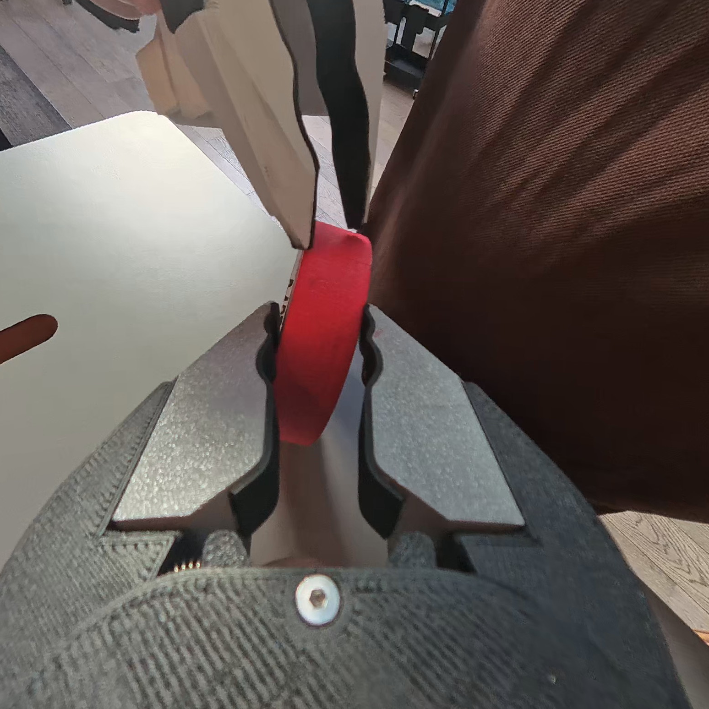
Tell me how far into the scene the spot at pixel (334, 83) sits, measured from the camera. In cm, please. A rough figure will do.

12 centimeters.

i need the depth for the spot at pixel (574, 575)
In cm, please. A rough figure will do.

6 centimeters.

farther from camera: the spot at pixel (349, 96) or the spot at pixel (375, 171)?

The spot at pixel (375, 171).

